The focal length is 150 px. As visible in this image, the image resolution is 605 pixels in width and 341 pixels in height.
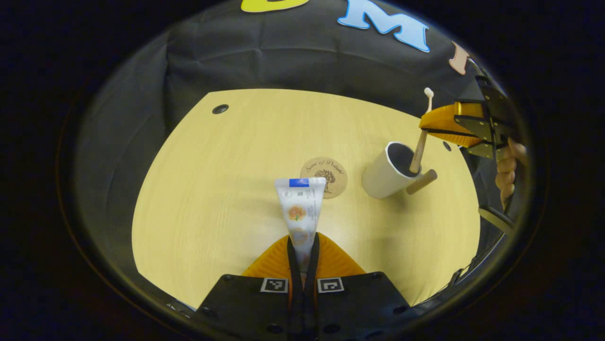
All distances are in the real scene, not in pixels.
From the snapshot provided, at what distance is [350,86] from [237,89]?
1.956ft

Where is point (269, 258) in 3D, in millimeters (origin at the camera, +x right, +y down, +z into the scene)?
(-26, 78, 99)

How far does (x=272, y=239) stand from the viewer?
9.55 inches

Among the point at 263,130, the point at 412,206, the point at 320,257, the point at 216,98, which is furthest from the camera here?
the point at 216,98

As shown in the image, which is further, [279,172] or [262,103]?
[262,103]

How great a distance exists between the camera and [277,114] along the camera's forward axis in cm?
44.1

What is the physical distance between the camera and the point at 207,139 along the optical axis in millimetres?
364

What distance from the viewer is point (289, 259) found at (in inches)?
3.87

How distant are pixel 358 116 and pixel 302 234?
495 mm

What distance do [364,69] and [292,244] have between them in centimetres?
79.9

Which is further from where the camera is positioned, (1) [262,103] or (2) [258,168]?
(1) [262,103]

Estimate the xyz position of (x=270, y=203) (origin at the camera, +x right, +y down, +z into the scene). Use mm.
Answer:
(-64, 69, 282)

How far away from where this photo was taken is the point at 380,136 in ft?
1.399

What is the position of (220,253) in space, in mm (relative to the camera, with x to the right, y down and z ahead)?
(-156, 174, 212)

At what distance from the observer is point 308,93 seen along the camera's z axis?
0.544 metres

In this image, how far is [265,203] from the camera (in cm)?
28.0

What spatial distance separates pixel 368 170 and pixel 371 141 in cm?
16.5

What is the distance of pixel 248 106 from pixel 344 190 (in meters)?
0.445

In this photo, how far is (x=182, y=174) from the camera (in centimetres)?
29.4

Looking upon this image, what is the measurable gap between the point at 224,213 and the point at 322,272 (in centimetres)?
24.7

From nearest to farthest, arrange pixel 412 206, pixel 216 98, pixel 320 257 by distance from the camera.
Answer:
1. pixel 320 257
2. pixel 412 206
3. pixel 216 98

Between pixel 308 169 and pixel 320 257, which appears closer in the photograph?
pixel 320 257

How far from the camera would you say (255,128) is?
398 millimetres
